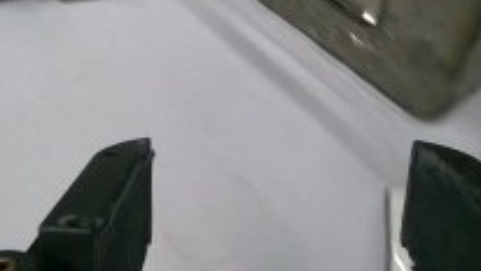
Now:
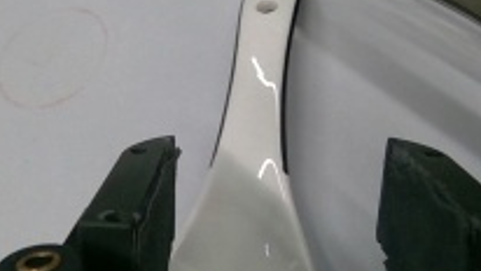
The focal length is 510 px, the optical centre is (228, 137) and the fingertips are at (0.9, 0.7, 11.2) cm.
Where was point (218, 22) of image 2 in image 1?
[359, 214]
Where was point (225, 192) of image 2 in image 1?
out of view
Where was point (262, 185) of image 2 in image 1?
out of view
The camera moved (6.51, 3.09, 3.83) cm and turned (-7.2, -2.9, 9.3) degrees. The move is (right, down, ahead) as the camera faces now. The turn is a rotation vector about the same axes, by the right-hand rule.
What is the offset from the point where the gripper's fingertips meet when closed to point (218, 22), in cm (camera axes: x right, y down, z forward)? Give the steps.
Match in image 1: (359, 214)
Lens distortion: small
Corrected for the turn = (359, 214) rotated by (7.2, 2.9, -9.3) degrees = (391, 126)
Disparity in x = 391 - 218 = 173 px
Pixels from centre = 391 - 228 = 163 px
Depth = (focal length * move right - pixels from centre * move ahead) / disparity = (510 * 6.51 - 163 * 3.83) / 173 = (3320.1 - 624.29) / 173 = 2695.81 / 173 = 15.6 cm
Right of the camera = (x - centre x) * depth / focal length = (218 - 228) * 15.6 / 510 = -0.3 cm
Down from the camera = (y - centre y) * depth / focal length = (22 - 137) * 15.6 / 510 = -3.5 cm
Offset = (right, down, depth) - fingertips = (-0.3, -3.5, 15.6) - (0.9, 0.7, 11.2) = (-1.2, -4.2, 4.4) cm
Would the fingertips close on that exact spot? no
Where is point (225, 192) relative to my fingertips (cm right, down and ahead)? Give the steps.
Match in image 1: out of view, so can't triangulate
Depth ~ 10.5 cm
Right of the camera = (x - centre x) * depth / focal length = (225 - 228) * 10.5 / 510 = -0.1 cm
Down from the camera = (y - centre y) * depth / focal length = (192 - 137) * 10.5 / 510 = 1.1 cm
Offset = (right, down, depth) - fingertips = (-0.1, 1.1, 10.5) - (0.9, 0.7, 11.2) = (-1.0, 0.4, -0.7) cm
Would the fingertips close on that exact spot? yes
